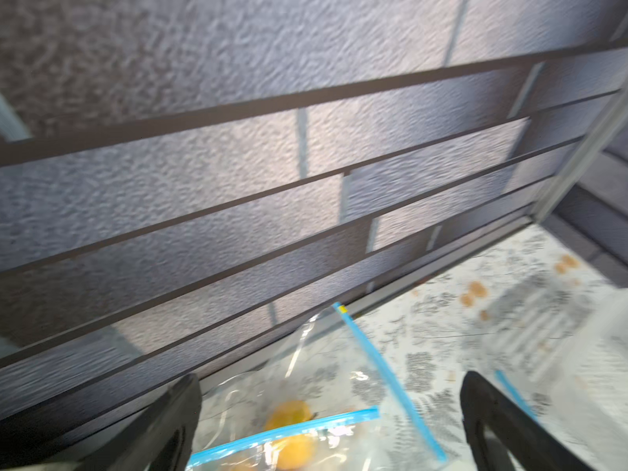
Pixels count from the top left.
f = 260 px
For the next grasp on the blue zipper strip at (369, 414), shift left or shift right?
From what I can see, right.
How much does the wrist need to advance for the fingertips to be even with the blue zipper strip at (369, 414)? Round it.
The blue zipper strip at (369, 414) is 15 centimetres ahead.
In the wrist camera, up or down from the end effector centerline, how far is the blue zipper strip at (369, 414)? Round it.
I'd say 28 centimetres down.
